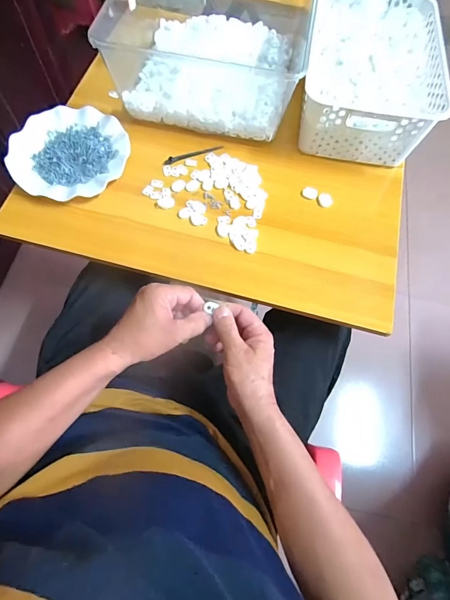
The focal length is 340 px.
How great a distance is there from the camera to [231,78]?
56.8cm

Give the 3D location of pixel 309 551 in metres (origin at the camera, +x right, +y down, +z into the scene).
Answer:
(0.079, 0.237, 0.328)

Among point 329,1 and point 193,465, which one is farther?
point 329,1

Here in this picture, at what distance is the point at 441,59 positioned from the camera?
0.519m

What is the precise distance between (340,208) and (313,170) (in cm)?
8.2

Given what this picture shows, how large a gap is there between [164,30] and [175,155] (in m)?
0.278

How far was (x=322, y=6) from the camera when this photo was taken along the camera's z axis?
0.582 metres

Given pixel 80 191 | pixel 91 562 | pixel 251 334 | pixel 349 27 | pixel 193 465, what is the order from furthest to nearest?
pixel 349 27, pixel 80 191, pixel 251 334, pixel 193 465, pixel 91 562

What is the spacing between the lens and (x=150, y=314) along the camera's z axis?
1.217ft

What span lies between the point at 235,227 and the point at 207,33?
1.297 ft

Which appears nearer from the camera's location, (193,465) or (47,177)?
(193,465)

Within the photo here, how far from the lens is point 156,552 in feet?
0.809

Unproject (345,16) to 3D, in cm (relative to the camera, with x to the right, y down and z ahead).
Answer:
(20.6, -48.6, 58.1)

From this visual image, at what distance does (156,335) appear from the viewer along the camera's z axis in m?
0.369

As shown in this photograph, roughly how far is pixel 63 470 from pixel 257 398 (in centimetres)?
21.0

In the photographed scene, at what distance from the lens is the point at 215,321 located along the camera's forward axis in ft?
1.327

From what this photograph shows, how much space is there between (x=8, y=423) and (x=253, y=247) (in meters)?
0.364

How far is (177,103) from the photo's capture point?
1.806 ft

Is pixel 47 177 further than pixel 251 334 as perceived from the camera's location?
Yes

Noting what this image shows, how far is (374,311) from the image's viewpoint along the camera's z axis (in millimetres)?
485

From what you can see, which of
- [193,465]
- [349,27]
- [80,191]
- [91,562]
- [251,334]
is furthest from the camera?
[349,27]

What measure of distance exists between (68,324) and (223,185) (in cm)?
32.1

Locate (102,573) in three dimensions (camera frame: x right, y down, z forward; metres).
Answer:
(-0.078, 0.174, 0.219)
